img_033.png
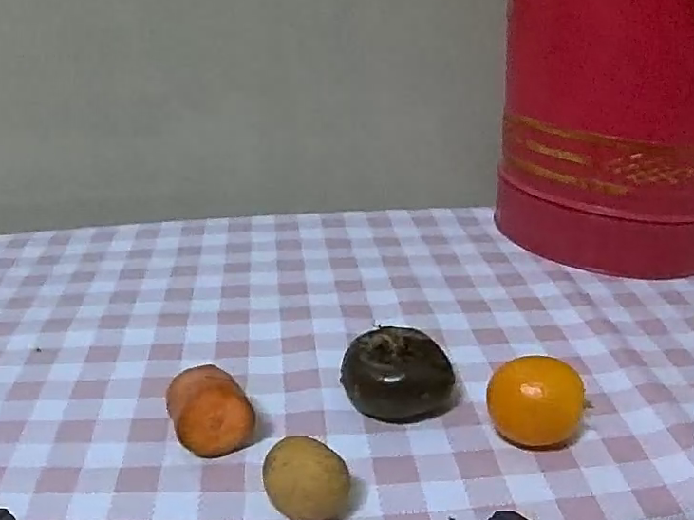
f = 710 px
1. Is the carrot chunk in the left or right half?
left
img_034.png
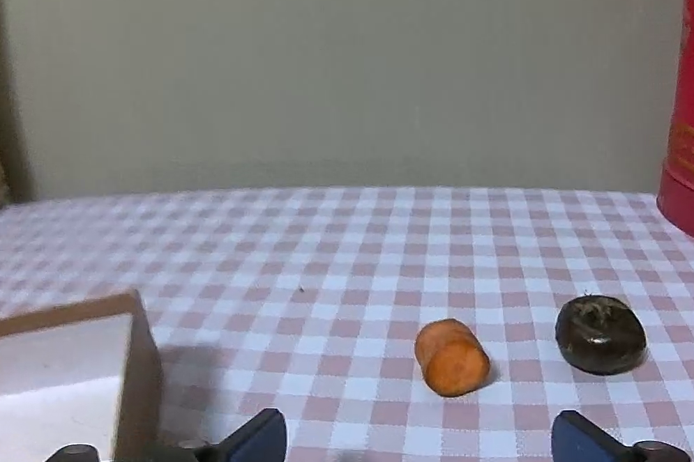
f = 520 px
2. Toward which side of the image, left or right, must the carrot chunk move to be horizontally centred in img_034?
left
